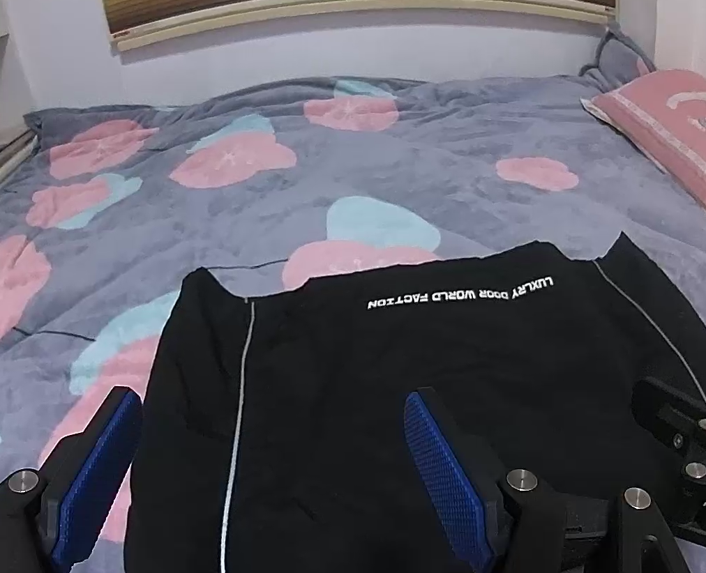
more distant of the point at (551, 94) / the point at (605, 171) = the point at (551, 94)
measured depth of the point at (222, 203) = 25.0 in
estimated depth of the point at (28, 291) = 18.7 in
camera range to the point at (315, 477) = 11.4 in
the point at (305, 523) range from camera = 10.6 in
